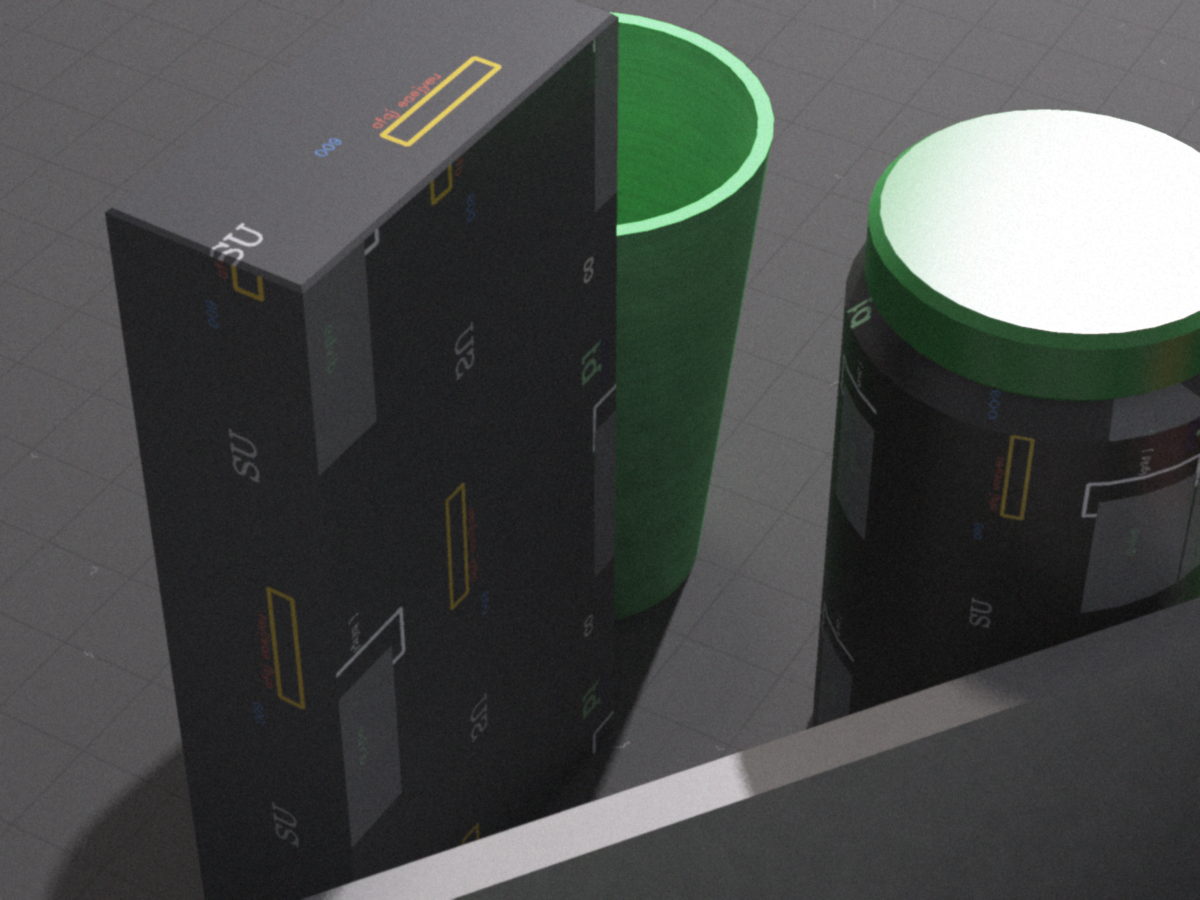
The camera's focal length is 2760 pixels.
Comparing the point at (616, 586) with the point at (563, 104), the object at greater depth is the point at (616, 586).
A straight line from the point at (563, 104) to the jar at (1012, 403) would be 9.3 cm long.
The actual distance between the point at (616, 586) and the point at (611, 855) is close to 14.0 cm.
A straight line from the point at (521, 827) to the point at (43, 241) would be 30.0 cm long.
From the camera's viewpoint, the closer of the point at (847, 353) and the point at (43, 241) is the point at (847, 353).
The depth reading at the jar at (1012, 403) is 47.3 cm.
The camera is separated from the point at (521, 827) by 46.2 cm.
